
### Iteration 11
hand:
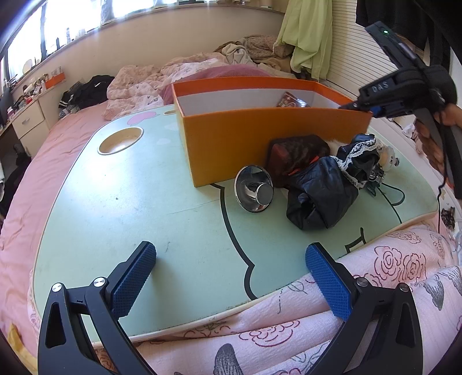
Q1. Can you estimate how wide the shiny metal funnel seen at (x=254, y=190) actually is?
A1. Roughly 31 mm.


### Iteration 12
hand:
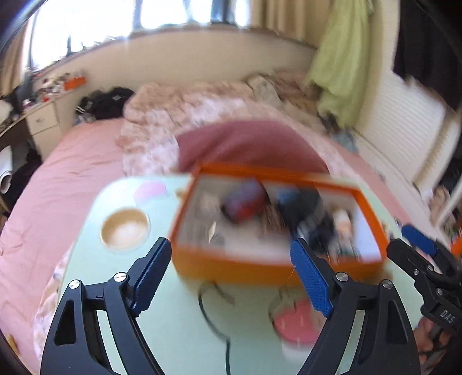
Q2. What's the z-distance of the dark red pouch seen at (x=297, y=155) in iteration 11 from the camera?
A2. About 132 mm from the camera.

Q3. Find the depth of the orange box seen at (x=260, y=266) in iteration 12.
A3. About 130 mm.

